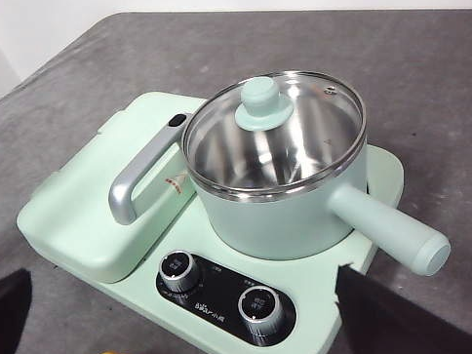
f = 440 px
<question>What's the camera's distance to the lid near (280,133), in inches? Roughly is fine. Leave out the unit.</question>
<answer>15</answer>
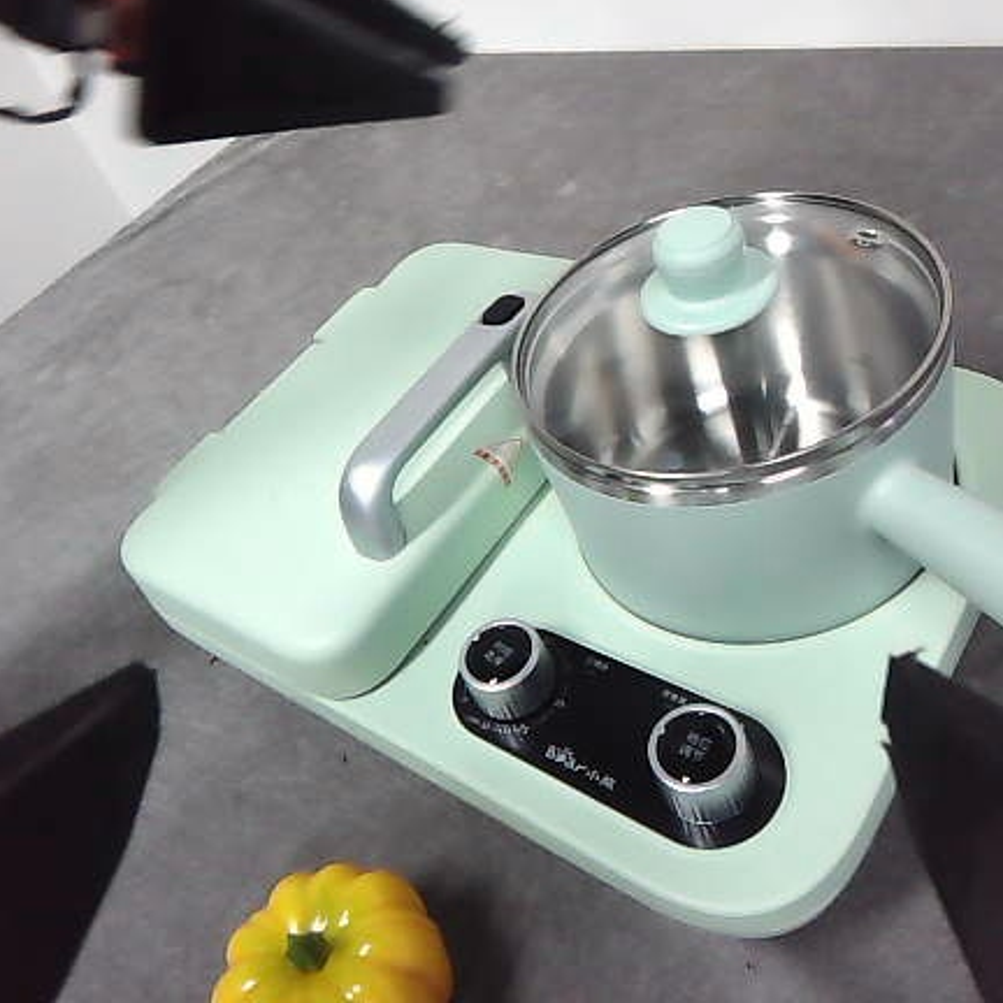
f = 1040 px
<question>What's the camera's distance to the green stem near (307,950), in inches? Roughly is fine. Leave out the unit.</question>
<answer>14</answer>
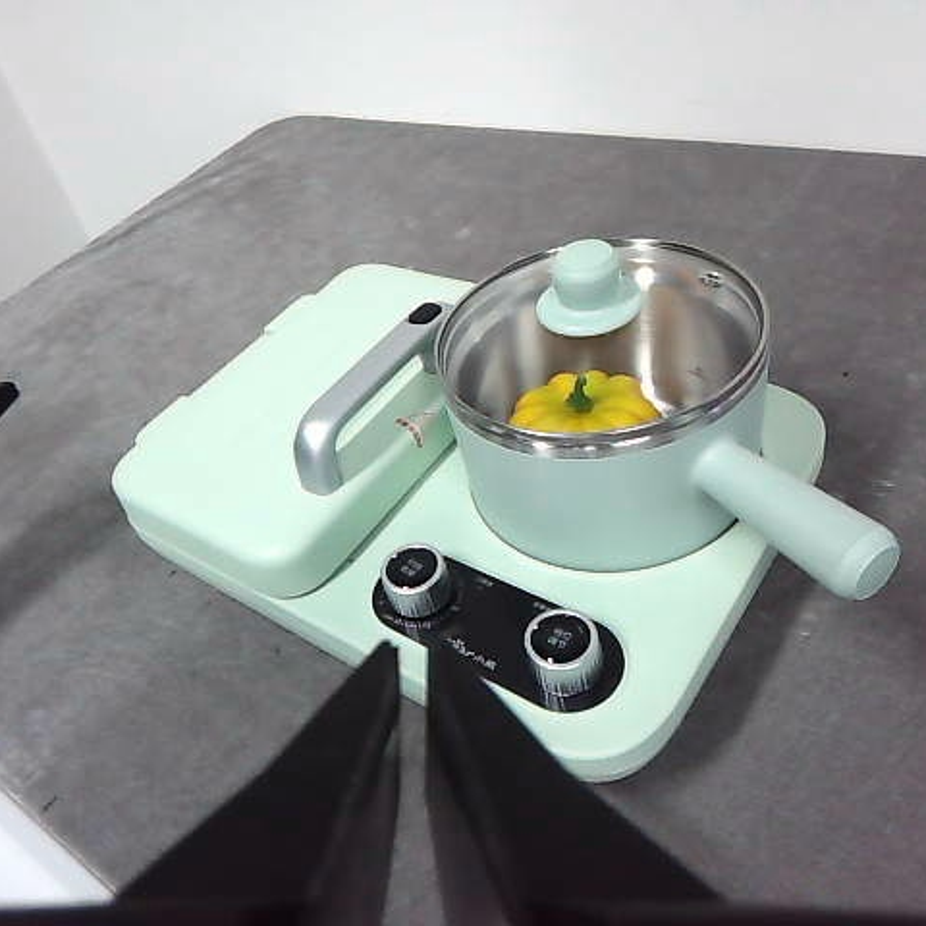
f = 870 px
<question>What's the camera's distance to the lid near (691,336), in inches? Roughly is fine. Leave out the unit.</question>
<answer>17</answer>
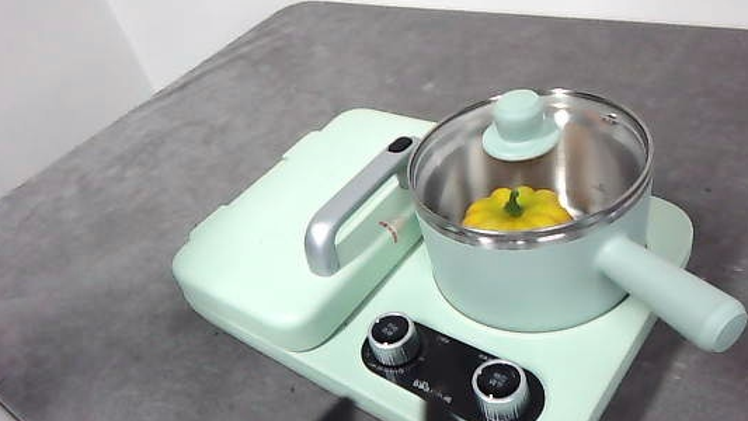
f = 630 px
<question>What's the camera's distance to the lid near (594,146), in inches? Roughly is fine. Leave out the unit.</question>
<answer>17</answer>
